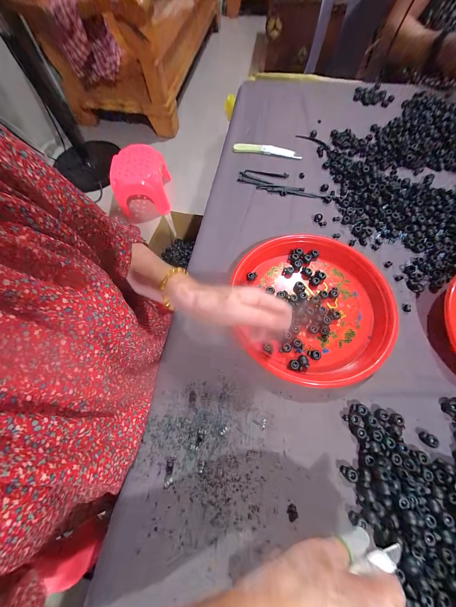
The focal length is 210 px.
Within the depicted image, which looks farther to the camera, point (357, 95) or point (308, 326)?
point (357, 95)

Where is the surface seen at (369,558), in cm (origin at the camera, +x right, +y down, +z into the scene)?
(12.8, 23.1, 19.4)

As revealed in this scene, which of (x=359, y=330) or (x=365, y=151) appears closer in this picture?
(x=359, y=330)

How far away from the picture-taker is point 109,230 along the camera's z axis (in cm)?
26.3

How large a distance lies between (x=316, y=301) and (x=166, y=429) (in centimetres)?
29.9

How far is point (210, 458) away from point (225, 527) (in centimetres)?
7.1

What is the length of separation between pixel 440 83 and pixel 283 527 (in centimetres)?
127.4

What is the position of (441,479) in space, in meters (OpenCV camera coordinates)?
(0.258, 0.213, 0.259)

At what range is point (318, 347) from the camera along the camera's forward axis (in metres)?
0.333

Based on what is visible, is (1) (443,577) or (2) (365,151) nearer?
(1) (443,577)

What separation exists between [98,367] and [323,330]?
30.4cm

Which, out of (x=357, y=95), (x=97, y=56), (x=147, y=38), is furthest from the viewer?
(x=97, y=56)

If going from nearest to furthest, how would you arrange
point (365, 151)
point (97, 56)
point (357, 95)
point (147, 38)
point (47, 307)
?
point (47, 307) → point (365, 151) → point (357, 95) → point (147, 38) → point (97, 56)

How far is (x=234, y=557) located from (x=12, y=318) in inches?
13.16

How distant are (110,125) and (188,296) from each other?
1.927m

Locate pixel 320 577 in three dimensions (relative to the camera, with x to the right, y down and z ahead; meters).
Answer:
(0.074, 0.220, 0.171)

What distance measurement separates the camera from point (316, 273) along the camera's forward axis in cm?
37.7

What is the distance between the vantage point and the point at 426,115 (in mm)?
547

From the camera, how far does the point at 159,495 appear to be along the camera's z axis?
0.875 ft

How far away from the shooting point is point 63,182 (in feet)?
0.724

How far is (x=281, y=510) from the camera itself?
0.259 metres

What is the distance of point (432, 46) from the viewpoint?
2.084 ft

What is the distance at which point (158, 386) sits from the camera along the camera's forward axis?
0.318 m
